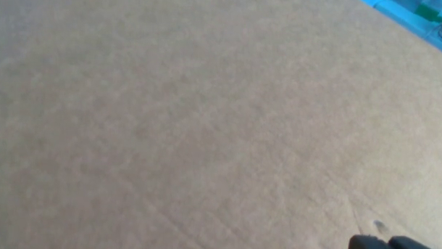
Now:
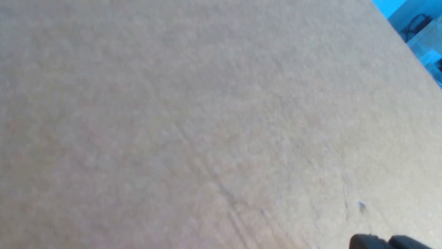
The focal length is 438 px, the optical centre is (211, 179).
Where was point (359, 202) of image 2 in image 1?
[375, 222]
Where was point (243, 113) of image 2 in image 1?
[229, 175]
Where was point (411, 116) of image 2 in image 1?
[418, 103]
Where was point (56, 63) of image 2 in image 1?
[39, 200]
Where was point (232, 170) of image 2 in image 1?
[229, 239]
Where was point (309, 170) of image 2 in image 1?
[311, 208]
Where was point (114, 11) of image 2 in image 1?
[84, 125]
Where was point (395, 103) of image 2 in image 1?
[397, 96]
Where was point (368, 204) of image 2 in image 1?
[386, 220]
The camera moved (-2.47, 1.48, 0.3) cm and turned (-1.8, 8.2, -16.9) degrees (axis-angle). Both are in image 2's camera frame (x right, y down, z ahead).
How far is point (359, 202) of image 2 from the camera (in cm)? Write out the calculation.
Same point in image 1: (375, 222)
Lens distortion: small
With the camera's turn undone = (375, 222) rotated by (1.8, -8.2, 16.9) degrees = (291, 242)
Shift in x = 291 - 359 = -68 px
Pixels from centre = 291 - 211 = 80 px
Depth = (focal length · move right - pixels from centre · move ahead) / shift = (438 · (-2.47) - 80 · 0.3) / (-68) = (-1081.86 - 24) / (-68) = -1105.86 / (-68) = 16.3 cm
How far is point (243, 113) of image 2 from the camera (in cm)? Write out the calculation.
Same point in image 1: (229, 175)
Lens distortion: small
With the camera's turn undone = (229, 175) rotated by (1.8, -8.2, 16.9) degrees = (169, 158)
Shift in x = 169 - 243 = -74 px
Pixels from centre = 169 - 211 = -42 px
Depth = (focal length · move right - pixels from centre · move ahead) / shift = (438 · (-2.47) - (-42) · 0.3) / (-74) = (-1081.86 - (-12.6)) / (-74) = -1069.26 / (-74) = 14.4 cm
